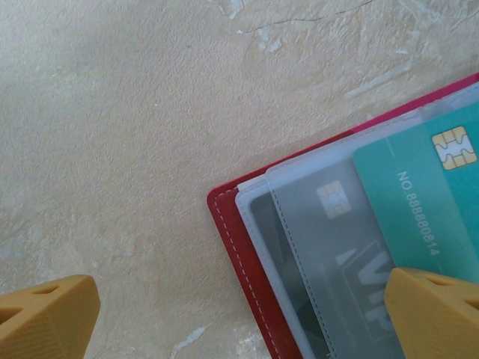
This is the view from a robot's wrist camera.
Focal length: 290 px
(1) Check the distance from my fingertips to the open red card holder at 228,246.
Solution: Approx. 1.9 cm.
